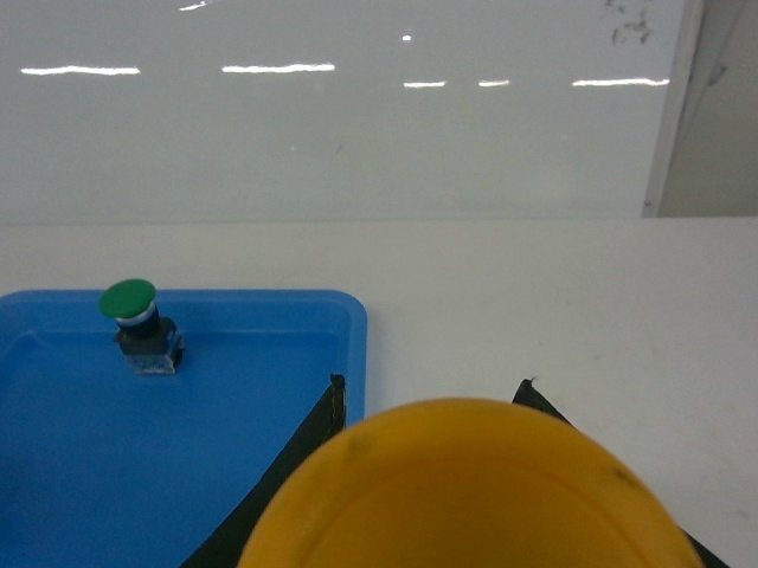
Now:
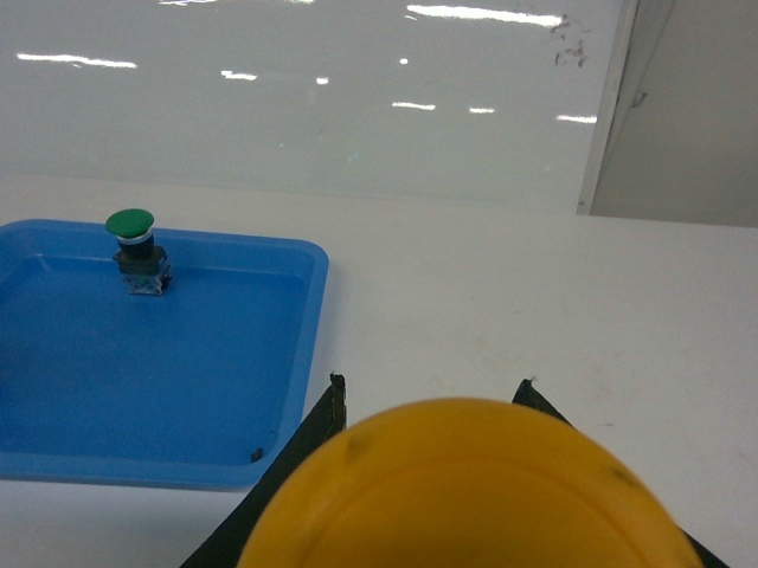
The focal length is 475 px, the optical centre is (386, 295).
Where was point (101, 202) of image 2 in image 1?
[101, 254]
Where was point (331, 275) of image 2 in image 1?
[370, 330]
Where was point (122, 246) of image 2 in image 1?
[122, 327]
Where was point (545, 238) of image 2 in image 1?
[612, 251]
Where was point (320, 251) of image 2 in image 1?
[354, 302]
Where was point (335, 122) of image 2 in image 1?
[356, 135]
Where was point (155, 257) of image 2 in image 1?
[163, 332]
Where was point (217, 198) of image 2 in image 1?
[230, 235]
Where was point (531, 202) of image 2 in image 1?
[588, 206]
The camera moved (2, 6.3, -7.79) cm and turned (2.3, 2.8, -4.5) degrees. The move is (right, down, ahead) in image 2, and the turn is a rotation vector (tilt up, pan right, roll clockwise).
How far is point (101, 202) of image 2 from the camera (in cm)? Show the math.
Match in image 1: (101, 254)
Lens distortion: small
Corrected for the turn = (101, 254) rotated by (-2.3, -2.8, 4.5) degrees = (73, 248)
Shift in y = 248 - 202 = 46 px
Pixels from centre = 248 - 295 = -47 px
Depth = (focal length × move down - pixels from centre × move ahead) / shift = (475 × 6.3 - (-47) × (-7.79)) / 46 = (2992.5 - 366.13) / 46 = 2626.37 / 46 = 57.1 cm
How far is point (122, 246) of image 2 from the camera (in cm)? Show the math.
Match in image 1: (122, 327)
Lens distortion: small
Corrected for the turn = (122, 327) rotated by (-2.3, -2.8, 4.5) degrees = (87, 325)
Shift in y = 325 - 246 = 79 px
Pixels from centre = 325 - 295 = 30 px
Depth = (focal length × move down - pixels from centre × move ahead) / shift = (475 × 6.3 - 30 × (-7.79)) / 79 = (2992.5 - (-233.7)) / 79 = 3226.2 / 79 = 40.8 cm
